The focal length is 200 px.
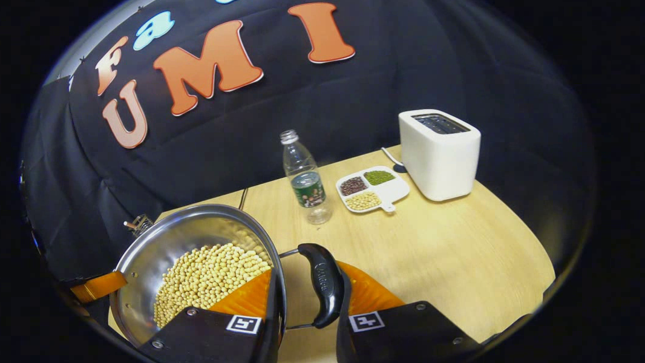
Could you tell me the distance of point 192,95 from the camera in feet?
1.575

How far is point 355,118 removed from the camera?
642 millimetres

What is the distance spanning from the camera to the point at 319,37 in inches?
17.78

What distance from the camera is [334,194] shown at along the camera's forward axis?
49.7 centimetres

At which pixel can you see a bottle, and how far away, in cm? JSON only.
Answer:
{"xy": [306, 177], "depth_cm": 35.4}

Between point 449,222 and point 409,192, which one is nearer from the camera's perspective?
point 449,222

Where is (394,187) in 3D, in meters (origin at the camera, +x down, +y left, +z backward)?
(0.015, -0.172, -0.436)

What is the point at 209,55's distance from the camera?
1.355 feet

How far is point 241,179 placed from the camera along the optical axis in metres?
0.693

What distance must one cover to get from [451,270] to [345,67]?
0.669m

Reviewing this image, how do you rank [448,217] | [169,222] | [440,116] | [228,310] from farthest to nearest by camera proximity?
[440,116]
[448,217]
[169,222]
[228,310]

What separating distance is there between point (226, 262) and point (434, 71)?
862 mm

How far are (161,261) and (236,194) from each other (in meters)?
0.463

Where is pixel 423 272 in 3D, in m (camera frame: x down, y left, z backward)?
(0.165, -0.168, -0.251)

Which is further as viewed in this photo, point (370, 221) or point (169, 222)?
point (370, 221)

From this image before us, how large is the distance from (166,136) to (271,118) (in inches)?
16.68

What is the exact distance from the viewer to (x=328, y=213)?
420mm

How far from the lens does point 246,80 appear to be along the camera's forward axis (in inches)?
19.68
